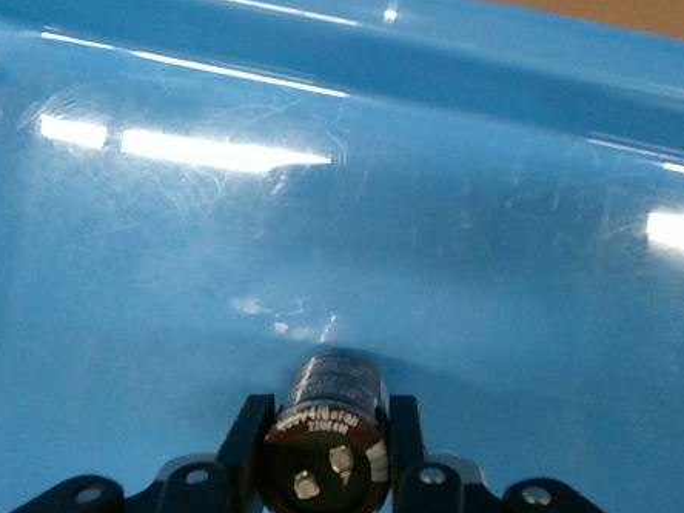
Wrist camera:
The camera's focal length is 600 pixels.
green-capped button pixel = Not in frame
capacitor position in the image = column 325, row 461
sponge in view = No
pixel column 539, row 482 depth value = 113 millimetres
